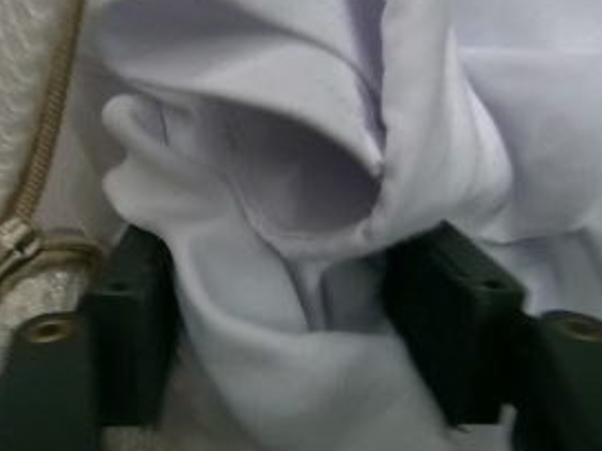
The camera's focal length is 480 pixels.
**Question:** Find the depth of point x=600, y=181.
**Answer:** 11.2 cm

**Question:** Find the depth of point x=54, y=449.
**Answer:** 4.6 cm

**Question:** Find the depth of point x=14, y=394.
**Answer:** 5.1 cm

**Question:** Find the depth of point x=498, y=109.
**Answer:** 11.3 cm

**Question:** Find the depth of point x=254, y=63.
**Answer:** 7.5 cm

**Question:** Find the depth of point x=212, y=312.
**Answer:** 7.7 cm

